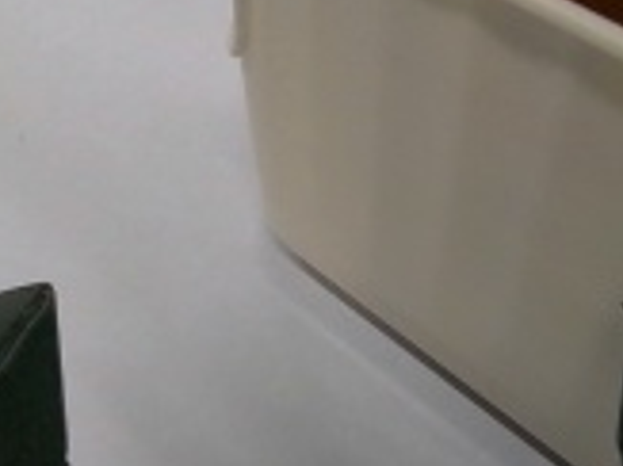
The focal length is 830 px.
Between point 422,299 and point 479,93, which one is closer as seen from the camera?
point 479,93

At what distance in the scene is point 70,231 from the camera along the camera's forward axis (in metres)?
0.197

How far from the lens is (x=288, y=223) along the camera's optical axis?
181mm

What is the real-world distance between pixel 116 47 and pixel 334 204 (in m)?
0.117

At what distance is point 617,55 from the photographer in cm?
9.5

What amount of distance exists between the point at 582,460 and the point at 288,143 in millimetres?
80

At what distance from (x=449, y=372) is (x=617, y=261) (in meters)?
0.065

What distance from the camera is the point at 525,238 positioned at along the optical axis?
0.126 meters

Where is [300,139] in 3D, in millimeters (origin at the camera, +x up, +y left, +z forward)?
(18, 2, 158)

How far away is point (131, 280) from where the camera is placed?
0.187 metres

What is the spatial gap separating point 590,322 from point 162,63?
0.517ft

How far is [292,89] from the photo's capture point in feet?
0.497

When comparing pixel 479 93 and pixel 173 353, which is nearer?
pixel 479 93

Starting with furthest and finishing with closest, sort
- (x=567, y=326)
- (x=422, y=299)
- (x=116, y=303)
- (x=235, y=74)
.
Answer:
(x=235, y=74), (x=116, y=303), (x=422, y=299), (x=567, y=326)

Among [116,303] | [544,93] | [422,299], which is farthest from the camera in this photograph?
[116,303]

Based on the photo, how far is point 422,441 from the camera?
16.1 centimetres

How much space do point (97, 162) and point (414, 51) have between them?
11.5 cm

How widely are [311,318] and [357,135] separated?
5.1 centimetres

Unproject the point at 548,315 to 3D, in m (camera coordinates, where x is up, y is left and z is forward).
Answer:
(-0.013, -0.037, 0.132)

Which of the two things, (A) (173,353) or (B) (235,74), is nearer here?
(A) (173,353)

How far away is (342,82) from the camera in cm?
13.9

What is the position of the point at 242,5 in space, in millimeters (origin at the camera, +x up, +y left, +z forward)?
(40, 12, 148)

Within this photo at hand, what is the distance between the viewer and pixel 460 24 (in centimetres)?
11.1
